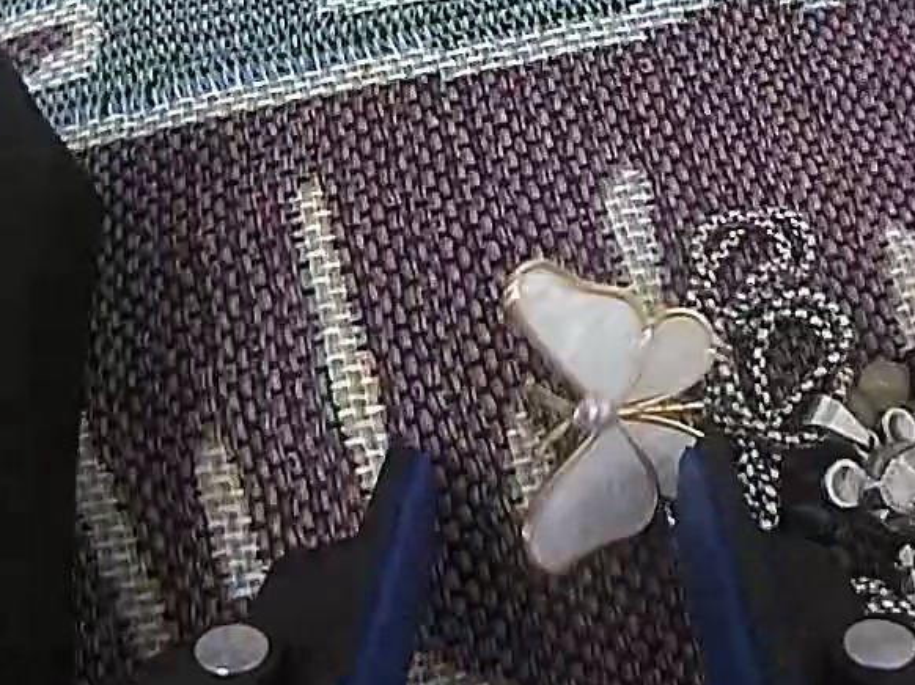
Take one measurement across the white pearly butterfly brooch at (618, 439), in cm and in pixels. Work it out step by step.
Real span ≈ 3.7 cm
Edges: (606, 285), (626, 537)
Span in the image = sqrt((626 - 606)^2 + (537 - 285)^2) = 253 px
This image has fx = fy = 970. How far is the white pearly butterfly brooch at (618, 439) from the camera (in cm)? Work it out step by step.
Depth = focal length * real span / span in the image = 970 * 3.7 / 253 = 14.2 cm
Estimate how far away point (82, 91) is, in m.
0.15
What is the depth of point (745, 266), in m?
0.15
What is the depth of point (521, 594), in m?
0.12
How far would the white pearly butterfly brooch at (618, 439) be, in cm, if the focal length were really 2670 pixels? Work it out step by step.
Depth = focal length * real span / span in the image = 2670 * 3.7 / 253 = 39.0 cm
